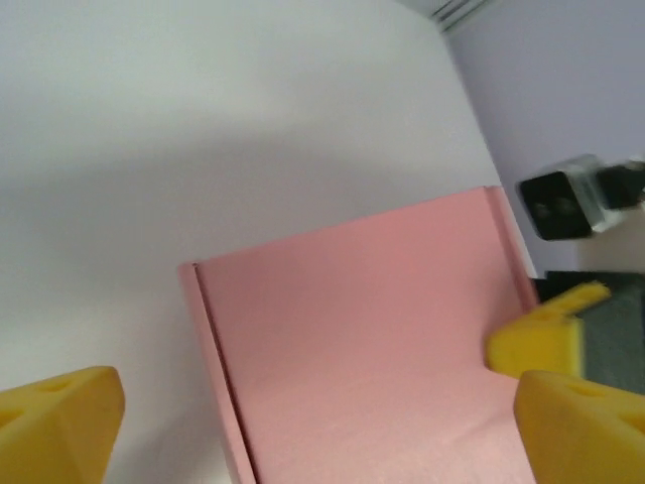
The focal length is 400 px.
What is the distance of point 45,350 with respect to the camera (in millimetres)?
161

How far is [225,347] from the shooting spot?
0.134 m

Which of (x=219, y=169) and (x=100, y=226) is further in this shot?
(x=219, y=169)

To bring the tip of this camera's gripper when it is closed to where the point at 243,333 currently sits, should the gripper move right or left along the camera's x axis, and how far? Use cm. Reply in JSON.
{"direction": "left", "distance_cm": 2.8}

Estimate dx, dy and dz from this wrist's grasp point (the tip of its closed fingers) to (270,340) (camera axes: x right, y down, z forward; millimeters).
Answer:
(-19, 0, 48)

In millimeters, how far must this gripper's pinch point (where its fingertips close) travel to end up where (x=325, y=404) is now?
57

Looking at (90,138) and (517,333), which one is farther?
(90,138)

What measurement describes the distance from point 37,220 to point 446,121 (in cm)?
51.8

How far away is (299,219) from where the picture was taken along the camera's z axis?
291mm

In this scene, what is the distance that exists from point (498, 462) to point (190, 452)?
143 millimetres

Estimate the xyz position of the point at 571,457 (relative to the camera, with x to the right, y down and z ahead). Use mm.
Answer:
(48, 41, 75)

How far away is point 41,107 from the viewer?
188 millimetres

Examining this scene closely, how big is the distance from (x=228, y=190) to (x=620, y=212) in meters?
0.224

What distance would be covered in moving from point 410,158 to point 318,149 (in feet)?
0.508

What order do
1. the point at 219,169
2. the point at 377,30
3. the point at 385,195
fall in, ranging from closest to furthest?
1. the point at 219,169
2. the point at 385,195
3. the point at 377,30

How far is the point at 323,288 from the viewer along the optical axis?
15.4 cm

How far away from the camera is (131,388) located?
179 millimetres

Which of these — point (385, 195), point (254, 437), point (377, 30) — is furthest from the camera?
point (377, 30)

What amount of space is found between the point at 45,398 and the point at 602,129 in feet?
2.398

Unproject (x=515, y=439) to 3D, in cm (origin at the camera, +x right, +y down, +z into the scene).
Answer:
(9.2, 9.2, 18.3)

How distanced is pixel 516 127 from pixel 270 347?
67.6 cm

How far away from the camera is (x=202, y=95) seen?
0.853 ft

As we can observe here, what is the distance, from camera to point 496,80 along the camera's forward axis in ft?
2.226

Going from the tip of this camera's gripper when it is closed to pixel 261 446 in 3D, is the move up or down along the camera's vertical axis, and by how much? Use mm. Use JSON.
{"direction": "down", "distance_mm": 34}

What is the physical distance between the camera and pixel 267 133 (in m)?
0.294

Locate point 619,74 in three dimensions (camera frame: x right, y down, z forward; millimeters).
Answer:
(434, -243, 566)
